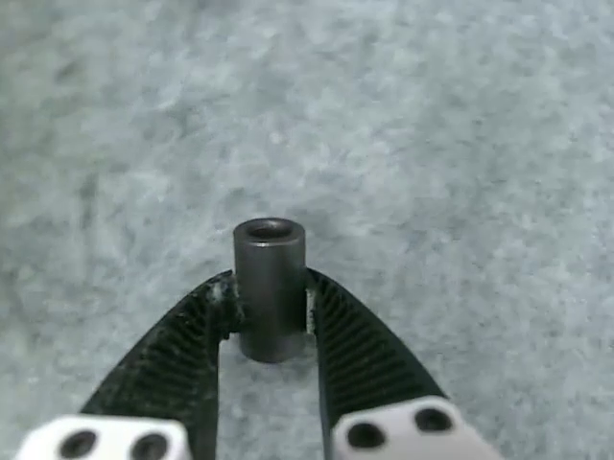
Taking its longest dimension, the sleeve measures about 39 millimetres.
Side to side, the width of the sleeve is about 18 millimetres.
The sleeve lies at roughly 109 millimetres from the camera.
